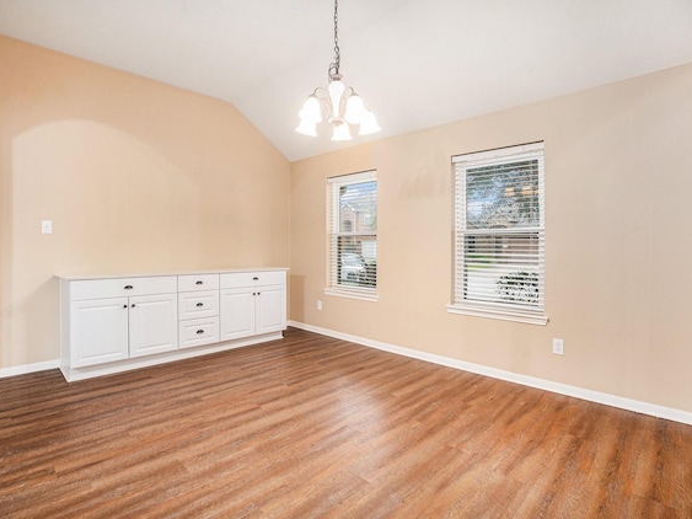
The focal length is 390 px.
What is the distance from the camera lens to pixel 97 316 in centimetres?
337

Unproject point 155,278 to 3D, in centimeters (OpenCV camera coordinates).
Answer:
(-178, 18, 370)

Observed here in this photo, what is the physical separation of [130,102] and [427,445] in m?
4.17

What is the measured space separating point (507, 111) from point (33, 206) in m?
4.21

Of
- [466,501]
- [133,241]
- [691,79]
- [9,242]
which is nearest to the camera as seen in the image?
[466,501]

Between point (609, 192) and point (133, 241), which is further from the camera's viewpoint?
point (133, 241)

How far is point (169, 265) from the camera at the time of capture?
4.36m

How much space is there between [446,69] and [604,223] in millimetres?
1715

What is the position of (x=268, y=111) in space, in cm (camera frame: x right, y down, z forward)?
(-92, -175, 467)

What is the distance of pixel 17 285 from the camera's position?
3.43 metres

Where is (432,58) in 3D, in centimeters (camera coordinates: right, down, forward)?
(70, -162, 317)

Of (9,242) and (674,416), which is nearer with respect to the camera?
(674,416)

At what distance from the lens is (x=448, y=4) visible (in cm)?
272

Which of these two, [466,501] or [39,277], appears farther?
[39,277]

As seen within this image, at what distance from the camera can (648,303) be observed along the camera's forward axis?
2.72m

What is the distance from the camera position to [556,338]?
3.13m

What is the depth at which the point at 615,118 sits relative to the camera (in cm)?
282

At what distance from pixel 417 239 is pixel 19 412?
3485 millimetres

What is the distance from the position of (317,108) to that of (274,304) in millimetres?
2751

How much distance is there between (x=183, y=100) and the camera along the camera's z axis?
14.5ft

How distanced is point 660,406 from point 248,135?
16.0 feet

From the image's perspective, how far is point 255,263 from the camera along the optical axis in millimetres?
5166

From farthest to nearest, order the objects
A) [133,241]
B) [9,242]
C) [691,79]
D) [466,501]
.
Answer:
[133,241] > [9,242] > [691,79] > [466,501]
